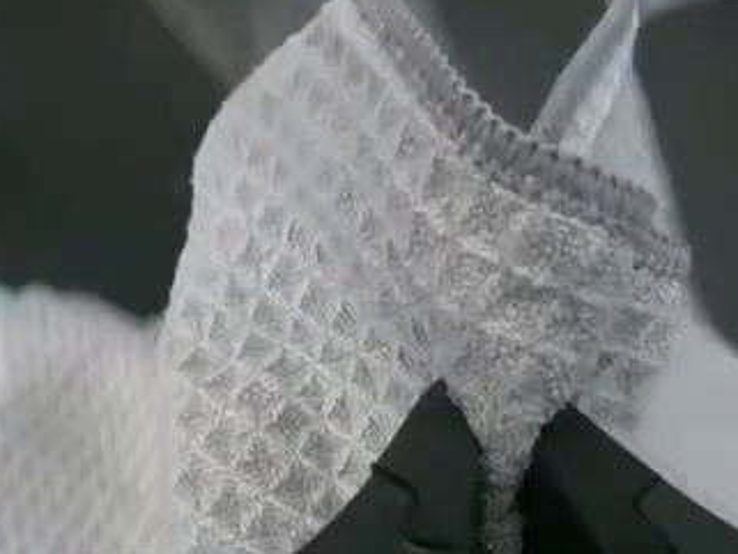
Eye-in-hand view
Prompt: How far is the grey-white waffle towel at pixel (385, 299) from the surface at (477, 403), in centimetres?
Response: Roughly 2.3 cm.

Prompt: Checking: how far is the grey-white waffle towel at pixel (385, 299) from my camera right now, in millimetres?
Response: Roughly 108 mm.

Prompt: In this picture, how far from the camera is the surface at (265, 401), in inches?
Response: Roughly 4.9 in.

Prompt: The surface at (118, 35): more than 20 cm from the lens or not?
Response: Yes.

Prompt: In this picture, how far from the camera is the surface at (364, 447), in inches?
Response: Roughly 4.5 in.

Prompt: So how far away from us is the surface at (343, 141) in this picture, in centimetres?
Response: Roughly 11.2 cm.

